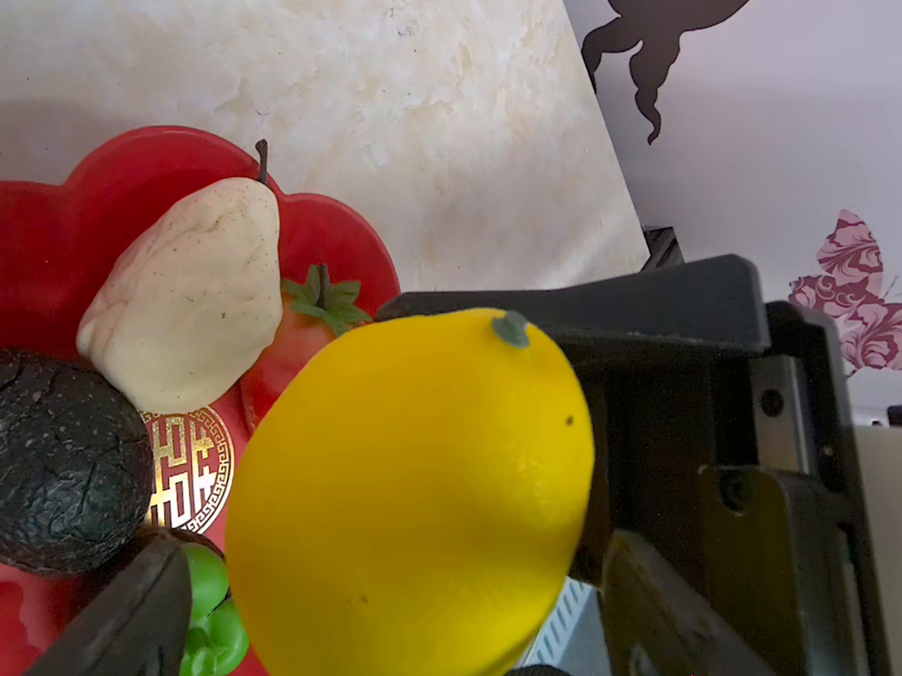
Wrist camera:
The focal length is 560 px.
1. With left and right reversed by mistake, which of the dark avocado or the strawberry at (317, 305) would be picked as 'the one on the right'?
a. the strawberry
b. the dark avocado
b
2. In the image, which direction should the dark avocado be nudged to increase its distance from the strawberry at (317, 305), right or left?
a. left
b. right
a
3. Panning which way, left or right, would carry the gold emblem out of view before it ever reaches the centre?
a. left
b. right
b
